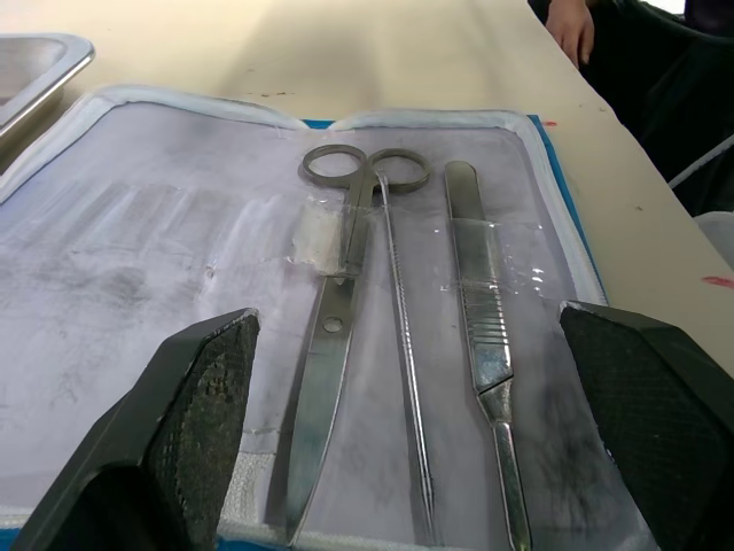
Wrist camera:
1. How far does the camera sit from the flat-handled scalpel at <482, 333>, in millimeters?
102 millimeters
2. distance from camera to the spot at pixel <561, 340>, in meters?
0.100 meters
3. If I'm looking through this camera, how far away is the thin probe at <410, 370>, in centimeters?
9.7 centimeters
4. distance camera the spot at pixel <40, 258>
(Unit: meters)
0.125 meters
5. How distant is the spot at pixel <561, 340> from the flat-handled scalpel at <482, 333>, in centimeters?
1.8 centimeters
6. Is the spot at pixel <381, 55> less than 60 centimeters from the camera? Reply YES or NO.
YES
